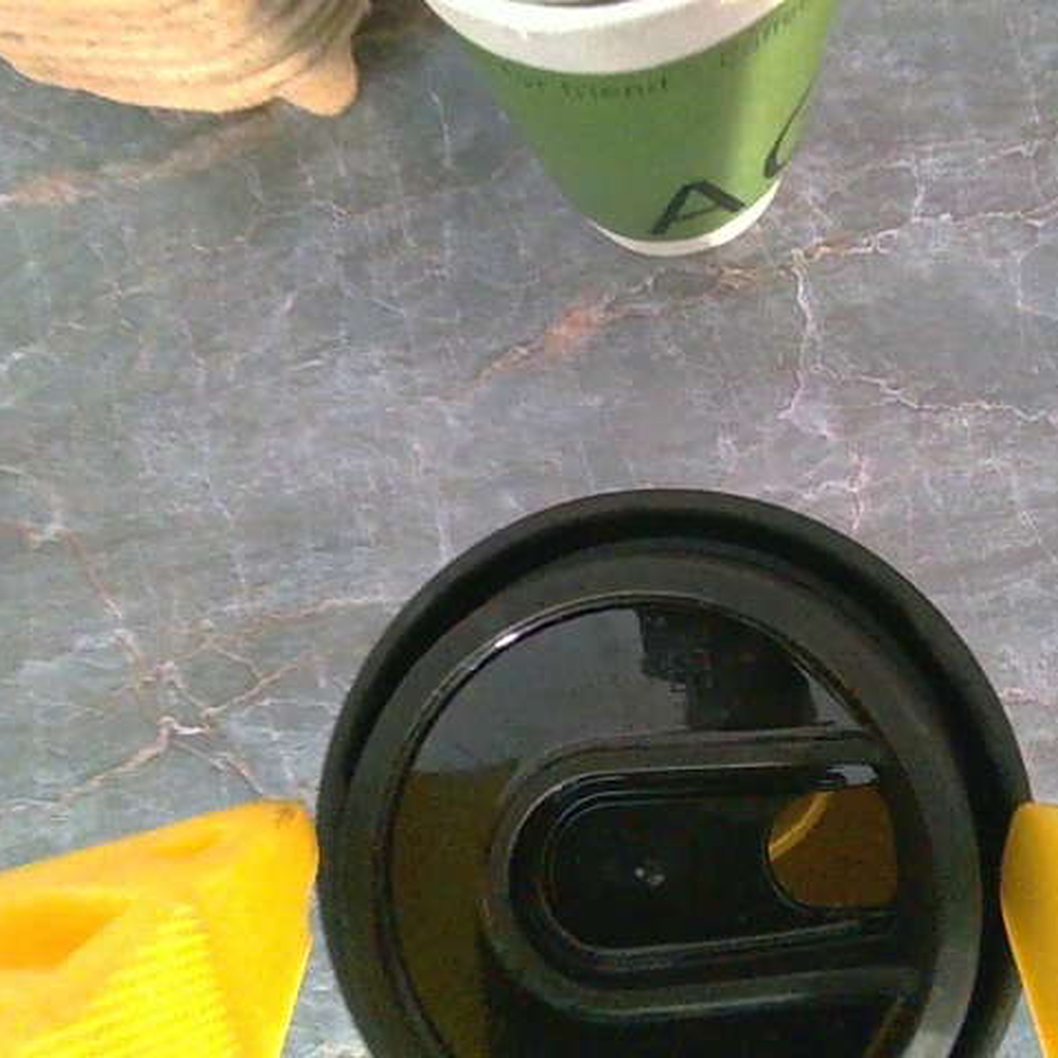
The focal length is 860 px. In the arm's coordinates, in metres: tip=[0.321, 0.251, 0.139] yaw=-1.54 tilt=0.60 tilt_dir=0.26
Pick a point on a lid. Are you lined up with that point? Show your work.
Lid: pixel (677, 783)
Spot straight below the gripper: (663, 844)
Offset right in the image ~ 0.001 m
Offset up in the image ~ 0.007 m
Image right, in the arm's axes = (cos(yaw), sin(yaw)) = (cos(-1.54), sin(-1.54)) = (0.031, -1.000)
Image up, in the arm's axes = (-sin(yaw), cos(yaw)) = (1.000, 0.031)
Move = offset right * image right + offset up * image up = 0.001 * (0.031, -1.000) + 0.007 * (1.000, 0.031) = (0.007, -0.001) m
Target = tip + move = (0.321, 0.251) + (0.007, -0.001) = (0.328, 0.250) m
Length of the move = sqrt(0.007**2 + (-0.001)**2) = 0.007 m
Lined up (within 0.02 m)? 0.007 < 0.02, so yes
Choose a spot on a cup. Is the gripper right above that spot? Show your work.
Cup: pixel (657, 109)
Spot straight below the gripper: (663, 844)
Offset right in the image ~ -0.007 m
Offset up in the image ~ 0.111 m
Image right, in the arm's axes = (cos(yaw), sin(yaw)) = (cos(-1.54), sin(-1.54)) = (0.031, -1.000)
Image up, in the arm's axes = (-sin(yaw), cos(yaw)) = (1.000, 0.031)
Move = offset right * image right + offset up * image up = -0.007 * (0.031, -1.000) + 0.111 * (1.000, 0.031) = (0.111, 0.010) m
Target = tip + move = (0.321, 0.251) + (0.111, 0.010) = (0.432, 0.261) m
Length of the move = sqrt(0.111**2 + 0.010**2) = 0.111 m
Lined up (within 0.02 m)? 0.111 >= 0.02, so no
